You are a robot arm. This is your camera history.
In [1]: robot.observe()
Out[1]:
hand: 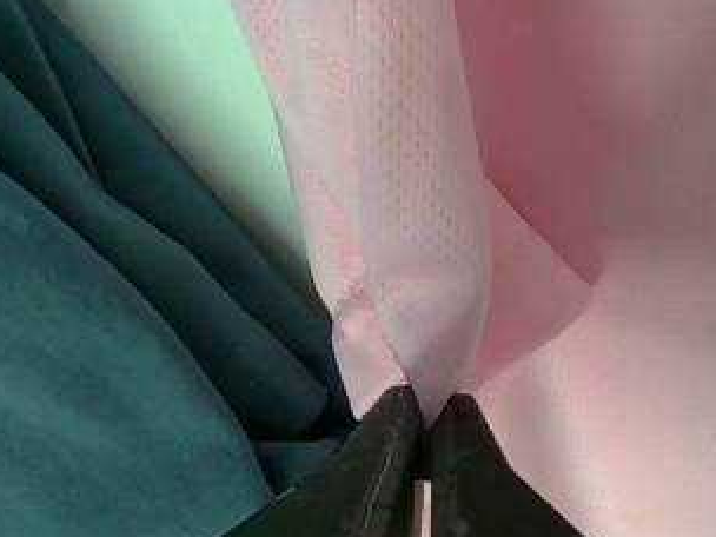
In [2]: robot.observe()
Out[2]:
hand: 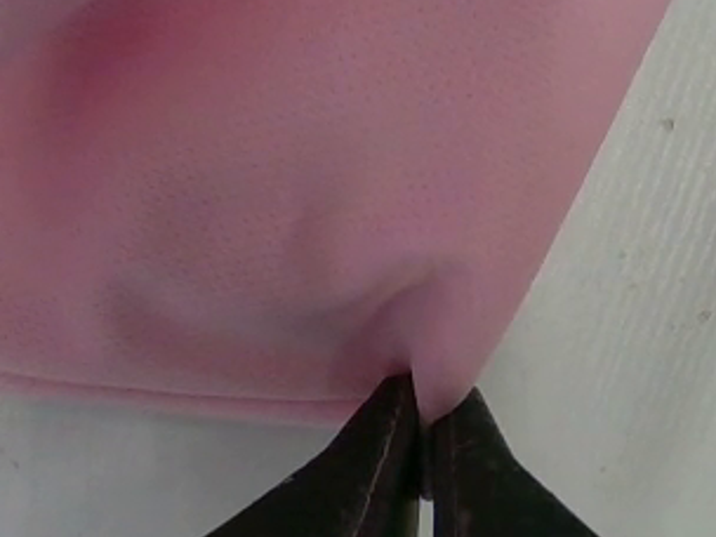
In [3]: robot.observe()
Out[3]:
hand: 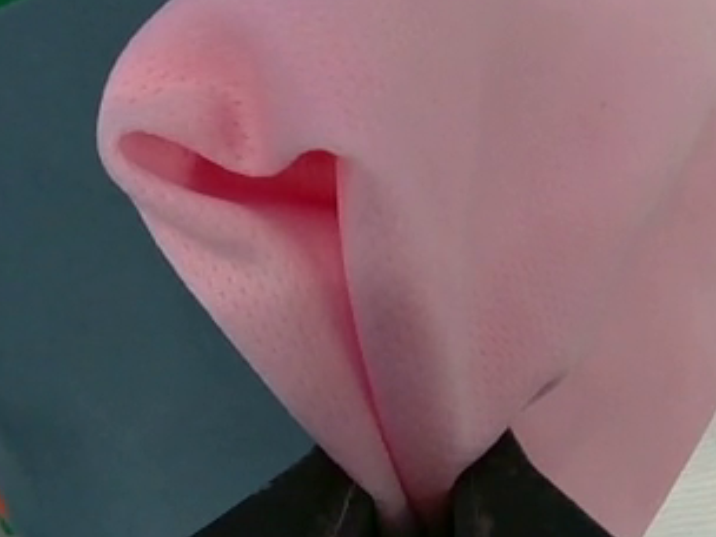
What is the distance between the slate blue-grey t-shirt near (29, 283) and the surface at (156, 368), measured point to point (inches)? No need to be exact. Looks like 2 inches.
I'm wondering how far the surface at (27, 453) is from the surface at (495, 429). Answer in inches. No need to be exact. Close to 11 inches.
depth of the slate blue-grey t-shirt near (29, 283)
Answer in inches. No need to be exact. Estimated at 13 inches.
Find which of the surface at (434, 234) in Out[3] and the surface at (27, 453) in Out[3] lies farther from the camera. The surface at (27, 453) in Out[3] is further away.
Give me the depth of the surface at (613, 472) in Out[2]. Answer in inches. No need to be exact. I'd say 7 inches.
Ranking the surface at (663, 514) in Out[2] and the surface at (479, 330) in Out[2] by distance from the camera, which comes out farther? The surface at (663, 514) in Out[2], it's more distant.
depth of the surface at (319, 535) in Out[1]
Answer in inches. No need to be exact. Looks like 3 inches.
